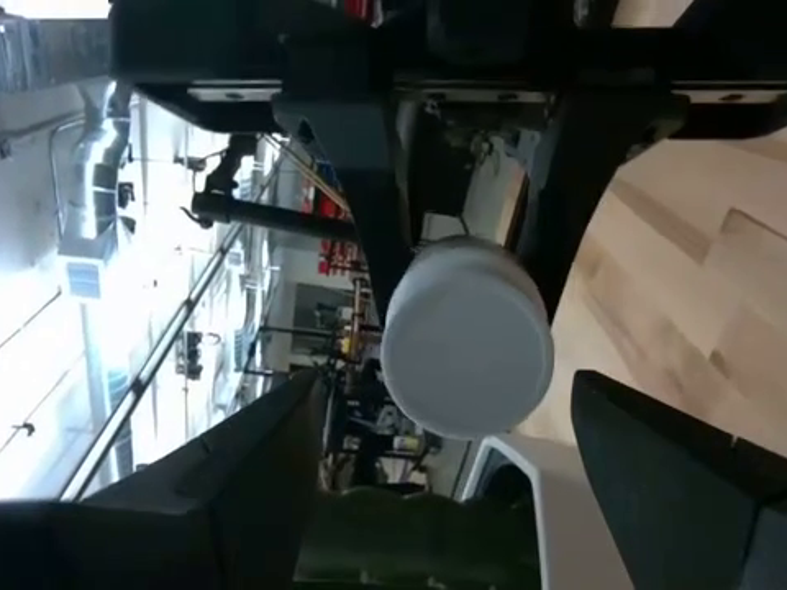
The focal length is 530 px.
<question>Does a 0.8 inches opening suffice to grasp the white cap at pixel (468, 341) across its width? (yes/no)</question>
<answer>no</answer>
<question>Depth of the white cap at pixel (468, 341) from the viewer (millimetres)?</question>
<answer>106 millimetres</answer>
